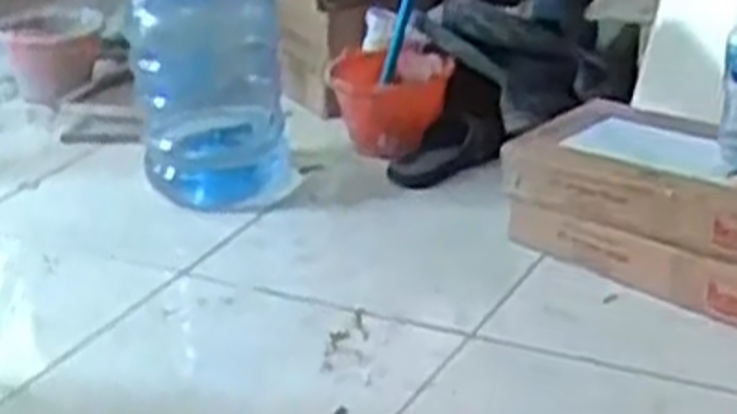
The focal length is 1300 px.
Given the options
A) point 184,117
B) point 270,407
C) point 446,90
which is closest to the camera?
point 270,407

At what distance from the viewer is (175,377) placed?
1.634 m

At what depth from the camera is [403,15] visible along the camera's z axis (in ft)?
6.915

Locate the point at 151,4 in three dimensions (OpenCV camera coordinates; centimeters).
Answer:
(-34.1, -31.8, 202.2)

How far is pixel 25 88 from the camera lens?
2.567 m

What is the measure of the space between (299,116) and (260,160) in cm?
13.2

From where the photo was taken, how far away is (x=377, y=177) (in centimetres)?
204.2

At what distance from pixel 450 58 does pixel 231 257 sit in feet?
1.618

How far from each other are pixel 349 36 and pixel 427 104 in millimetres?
172

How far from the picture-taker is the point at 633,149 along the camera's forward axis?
1.723 metres

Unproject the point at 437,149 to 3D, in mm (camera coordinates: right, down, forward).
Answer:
(110, -93, 2109)

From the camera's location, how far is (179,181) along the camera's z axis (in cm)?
196.8

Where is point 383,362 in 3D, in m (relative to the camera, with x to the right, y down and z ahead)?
(0.018, 0.194, 1.625)

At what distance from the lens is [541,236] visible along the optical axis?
1.777 meters

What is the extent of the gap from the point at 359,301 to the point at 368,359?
0.137 metres

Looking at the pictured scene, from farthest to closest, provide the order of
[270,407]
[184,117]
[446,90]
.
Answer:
1. [446,90]
2. [184,117]
3. [270,407]

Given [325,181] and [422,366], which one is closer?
[422,366]

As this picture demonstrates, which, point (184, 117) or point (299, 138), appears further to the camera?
point (299, 138)

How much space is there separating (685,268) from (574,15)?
0.568 m

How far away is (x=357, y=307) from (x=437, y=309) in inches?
4.21

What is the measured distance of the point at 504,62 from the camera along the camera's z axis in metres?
2.125

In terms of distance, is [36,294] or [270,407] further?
[36,294]

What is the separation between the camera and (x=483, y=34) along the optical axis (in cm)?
209.7
